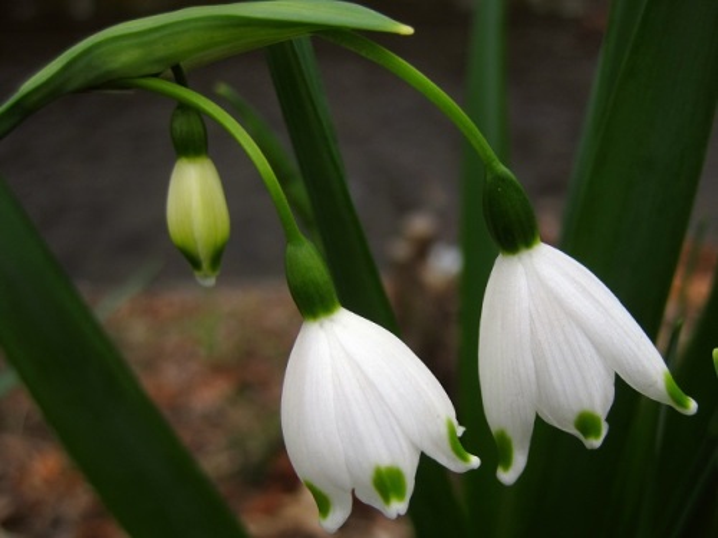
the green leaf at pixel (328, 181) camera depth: 14cm
